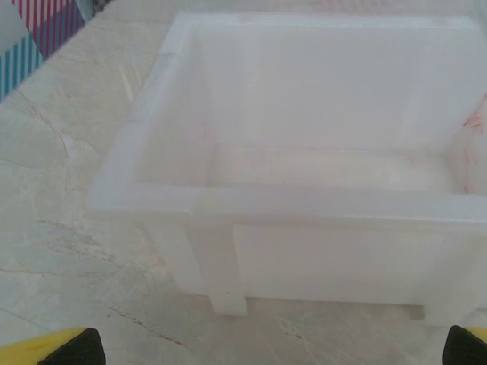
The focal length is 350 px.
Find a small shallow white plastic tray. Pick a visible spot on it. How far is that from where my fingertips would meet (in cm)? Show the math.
Where the fingertips would meet: pixel (273, 347), depth ≈ 9.3 cm
Small shallow white plastic tray: pixel (298, 158), depth ≈ 22.0 cm
Forward = object depth − fingertip depth = 22.0 − 9.3 = 12.7 cm
Right of the fingertips ≈ 1.7 cm
Down from the fingertips ≈ -7.1 cm
Straight-line distance = √(forward² + right² + down²) = √(12.7² + 1.7² + (-7.1)²) = 14.6 cm
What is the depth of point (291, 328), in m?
0.154
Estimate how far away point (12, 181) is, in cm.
21.0
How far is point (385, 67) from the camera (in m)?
0.176
